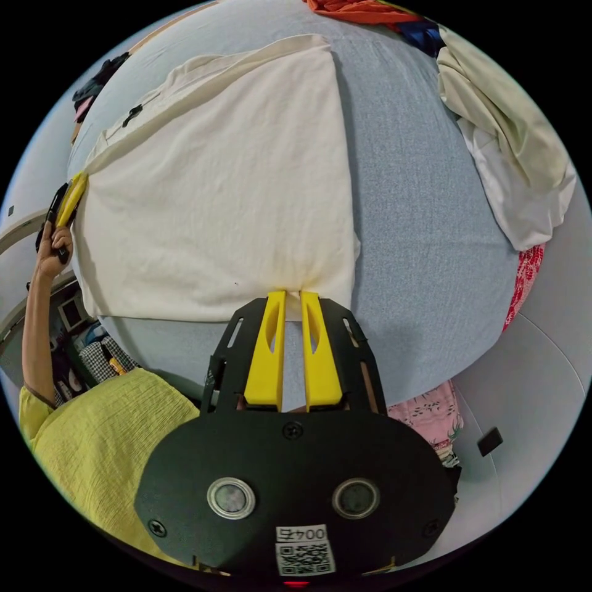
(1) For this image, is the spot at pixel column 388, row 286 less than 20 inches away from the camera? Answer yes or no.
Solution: Yes.
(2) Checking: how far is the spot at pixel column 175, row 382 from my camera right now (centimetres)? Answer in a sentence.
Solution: The camera is separated from the spot at pixel column 175, row 382 by 35.9 centimetres.
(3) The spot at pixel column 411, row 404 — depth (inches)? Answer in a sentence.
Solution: In camera coordinates, the spot at pixel column 411, row 404 has a depth of 28.2 inches.
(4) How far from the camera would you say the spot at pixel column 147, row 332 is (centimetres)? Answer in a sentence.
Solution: The spot at pixel column 147, row 332 is at a depth of 29.5 centimetres.
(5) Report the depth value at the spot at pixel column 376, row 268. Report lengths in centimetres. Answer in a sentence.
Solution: In camera coordinates, the spot at pixel column 376, row 268 has a depth of 19.4 centimetres.
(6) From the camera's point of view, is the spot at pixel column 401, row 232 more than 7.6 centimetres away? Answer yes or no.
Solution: Yes.
